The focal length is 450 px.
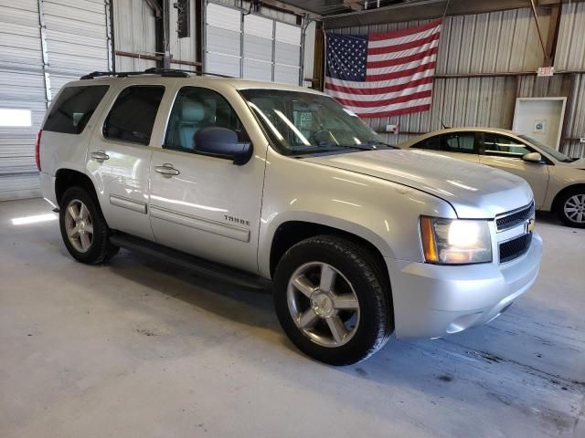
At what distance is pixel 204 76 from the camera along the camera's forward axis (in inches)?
154

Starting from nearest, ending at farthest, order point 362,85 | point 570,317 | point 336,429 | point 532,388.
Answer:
point 336,429, point 532,388, point 570,317, point 362,85

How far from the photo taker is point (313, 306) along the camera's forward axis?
108 inches

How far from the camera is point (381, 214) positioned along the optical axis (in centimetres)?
239

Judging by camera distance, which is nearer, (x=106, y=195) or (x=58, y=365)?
(x=58, y=365)

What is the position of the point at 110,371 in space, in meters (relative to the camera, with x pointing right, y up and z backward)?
(-1.05, -0.88, -2.59)

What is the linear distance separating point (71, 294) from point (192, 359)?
155 centimetres

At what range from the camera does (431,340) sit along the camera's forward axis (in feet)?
10.3

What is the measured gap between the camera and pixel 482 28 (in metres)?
11.3

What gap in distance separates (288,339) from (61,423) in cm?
141

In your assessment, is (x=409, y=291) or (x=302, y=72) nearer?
(x=409, y=291)

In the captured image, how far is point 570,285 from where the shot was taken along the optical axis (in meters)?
4.36

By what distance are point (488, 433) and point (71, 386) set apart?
2171mm

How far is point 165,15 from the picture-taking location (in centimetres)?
991

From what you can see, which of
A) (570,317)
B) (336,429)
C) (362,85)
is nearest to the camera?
(336,429)

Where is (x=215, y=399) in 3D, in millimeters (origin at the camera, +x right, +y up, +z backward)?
(-408, -953, -2381)

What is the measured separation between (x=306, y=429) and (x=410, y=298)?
83 cm

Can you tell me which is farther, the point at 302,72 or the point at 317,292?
the point at 302,72

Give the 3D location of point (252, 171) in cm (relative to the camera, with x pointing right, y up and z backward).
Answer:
(-26, 31, -291)

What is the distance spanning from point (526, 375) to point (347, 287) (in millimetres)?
1226

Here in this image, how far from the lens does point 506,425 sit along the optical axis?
89.0 inches

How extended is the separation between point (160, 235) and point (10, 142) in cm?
615

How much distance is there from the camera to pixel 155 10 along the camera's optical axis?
994 centimetres
